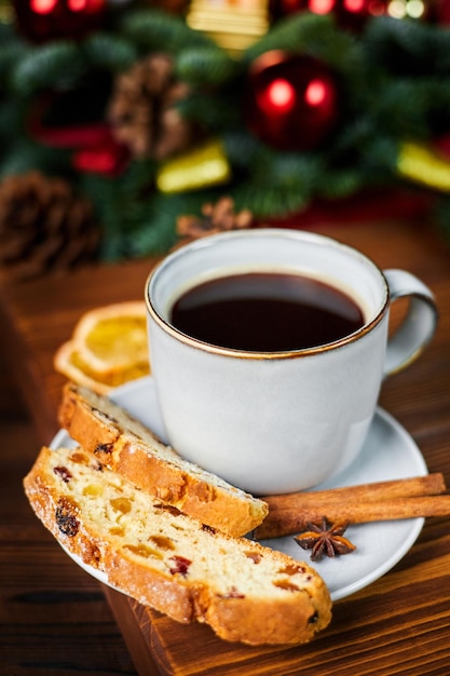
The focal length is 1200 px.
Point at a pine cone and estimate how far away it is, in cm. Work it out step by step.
Position in the image: (151, 110)
Edge pixels: (140, 62), (161, 159)
Size in the image = √((161 − 140)² + (159 − 62)²) = 99 px
Actual size ≈ 5.5 cm
Distance = focal length × actual size / size in the image = 1200 × 5.5 / 99 = 66.7 cm
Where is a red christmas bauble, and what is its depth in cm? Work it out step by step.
Position in the image: (290, 100)
Edge pixels: (273, 51), (308, 149)
Size in the image = √((308 − 273)² + (149 − 51)²) = 104 px
Actual size ≈ 5.6 cm
Distance = focal length × actual size / size in the image = 1200 × 5.6 / 104 = 64.6 cm
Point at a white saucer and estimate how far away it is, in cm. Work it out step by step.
Position in the image: (368, 468)
Edge pixels: (60, 432), (420, 529)
Size in the image = √((420 − 60)² + (529 − 432)²) = 373 px
Actual size ≈ 14.4 cm
Distance = focal length × actual size / size in the image = 1200 × 14.4 / 373 = 46.3 cm
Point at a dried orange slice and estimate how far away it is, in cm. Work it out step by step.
Position in the image: (107, 347)
Edge pixels: (67, 377), (145, 316)
Size in the image = √((145 − 67)² + (377 − 316)²) = 99 px
Actual size ≈ 4.5 cm
Distance = focal length × actual size / size in the image = 1200 × 4.5 / 99 = 54.5 cm
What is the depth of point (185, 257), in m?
0.476
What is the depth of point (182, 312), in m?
0.467
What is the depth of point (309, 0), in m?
0.665
